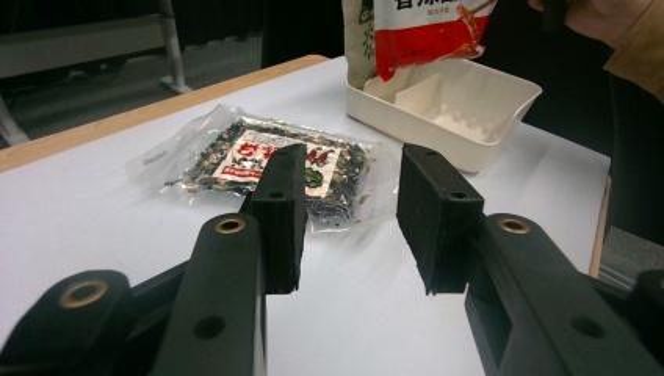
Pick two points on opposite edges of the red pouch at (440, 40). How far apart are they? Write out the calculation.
Physical size: about 13.3 cm
Edges: (376, 40), (478, 40)
Apparent size = 478 - 376 = 102 px
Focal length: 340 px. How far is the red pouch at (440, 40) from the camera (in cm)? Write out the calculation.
Depth = focal length * physical size / apparent size = 340 * 13.3 / 102 = 44.3 cm
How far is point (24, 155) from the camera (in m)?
0.366
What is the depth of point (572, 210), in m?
0.405
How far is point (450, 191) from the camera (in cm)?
8.2
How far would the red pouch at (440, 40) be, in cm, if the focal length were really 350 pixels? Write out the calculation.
Depth = focal length * physical size / apparent size = 350 * 13.3 / 102 = 45.6 cm
